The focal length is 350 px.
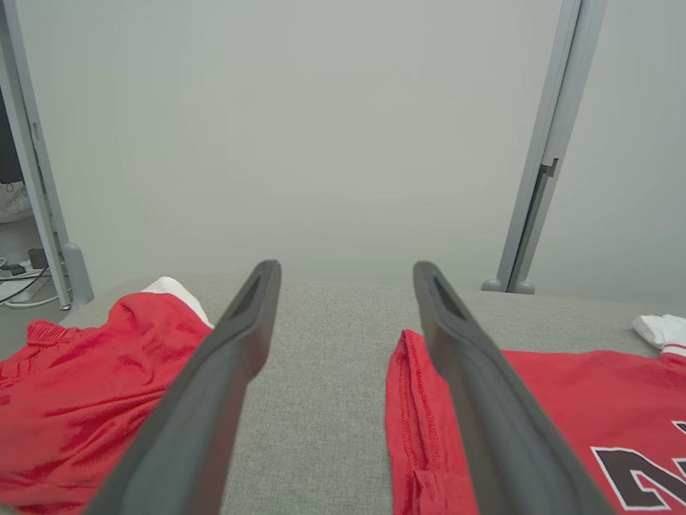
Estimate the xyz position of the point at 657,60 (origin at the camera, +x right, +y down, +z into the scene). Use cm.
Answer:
(53.7, -33.7, 54.8)

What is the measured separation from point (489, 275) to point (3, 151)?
6.235 feet

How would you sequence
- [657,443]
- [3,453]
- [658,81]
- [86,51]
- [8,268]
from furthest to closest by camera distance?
[8,268]
[86,51]
[658,81]
[657,443]
[3,453]

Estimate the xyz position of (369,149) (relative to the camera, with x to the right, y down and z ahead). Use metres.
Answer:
(0.050, -0.207, 0.665)

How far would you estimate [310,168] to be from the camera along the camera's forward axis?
0.69 metres

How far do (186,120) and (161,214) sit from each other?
0.710 feet

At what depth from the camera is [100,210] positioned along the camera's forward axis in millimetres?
790

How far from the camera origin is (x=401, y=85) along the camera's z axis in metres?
0.61

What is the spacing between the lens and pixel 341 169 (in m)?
0.69

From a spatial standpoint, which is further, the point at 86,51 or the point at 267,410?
the point at 86,51

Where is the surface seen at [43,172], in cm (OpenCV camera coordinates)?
(-65.7, -18.7, 76.8)

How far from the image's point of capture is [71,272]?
87.5 centimetres

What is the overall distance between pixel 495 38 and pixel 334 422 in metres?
0.63

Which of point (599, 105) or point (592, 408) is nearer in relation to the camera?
point (592, 408)

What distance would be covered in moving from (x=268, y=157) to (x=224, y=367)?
0.67 m

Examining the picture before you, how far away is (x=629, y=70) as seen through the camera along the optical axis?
560 millimetres

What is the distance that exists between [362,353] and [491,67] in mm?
544

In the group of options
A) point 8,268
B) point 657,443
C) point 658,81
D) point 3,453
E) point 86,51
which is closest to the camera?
point 3,453

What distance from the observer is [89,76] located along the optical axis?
2.182 feet

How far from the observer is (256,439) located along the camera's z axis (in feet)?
0.81

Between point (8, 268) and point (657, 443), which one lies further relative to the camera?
point (8, 268)

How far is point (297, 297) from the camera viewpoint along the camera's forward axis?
1.396 ft

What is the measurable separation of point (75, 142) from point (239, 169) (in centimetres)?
35.3
